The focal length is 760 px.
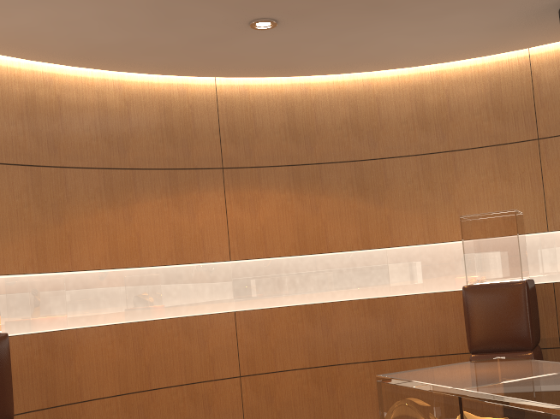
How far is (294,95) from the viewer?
6351 mm

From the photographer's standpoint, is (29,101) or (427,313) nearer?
(29,101)

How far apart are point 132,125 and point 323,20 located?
1768mm

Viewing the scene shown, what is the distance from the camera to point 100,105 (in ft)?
19.0

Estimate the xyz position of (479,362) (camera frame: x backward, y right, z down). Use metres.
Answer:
(-3.03, 0.81, 0.63)

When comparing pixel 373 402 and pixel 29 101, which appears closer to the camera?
pixel 29 101

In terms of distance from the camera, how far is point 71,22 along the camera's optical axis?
4.75 meters

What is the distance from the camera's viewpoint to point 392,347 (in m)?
6.14

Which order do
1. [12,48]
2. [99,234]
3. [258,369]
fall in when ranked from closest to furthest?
[12,48], [99,234], [258,369]

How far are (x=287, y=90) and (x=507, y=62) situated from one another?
181 centimetres

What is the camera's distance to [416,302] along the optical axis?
6.16 metres

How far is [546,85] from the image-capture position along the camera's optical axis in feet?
19.5

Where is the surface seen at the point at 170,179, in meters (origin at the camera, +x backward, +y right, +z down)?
(-5.99, -0.84, -0.23)

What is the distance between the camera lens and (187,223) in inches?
236

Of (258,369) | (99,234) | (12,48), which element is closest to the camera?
(12,48)

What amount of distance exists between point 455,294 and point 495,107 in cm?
156

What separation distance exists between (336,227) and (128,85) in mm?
1977

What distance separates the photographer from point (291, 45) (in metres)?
5.47

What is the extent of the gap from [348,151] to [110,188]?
1936 mm

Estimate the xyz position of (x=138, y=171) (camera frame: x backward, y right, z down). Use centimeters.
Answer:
(-588, -107, -29)

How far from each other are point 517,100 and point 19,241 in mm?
3900

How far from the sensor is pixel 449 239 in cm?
615

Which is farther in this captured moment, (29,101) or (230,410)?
(230,410)
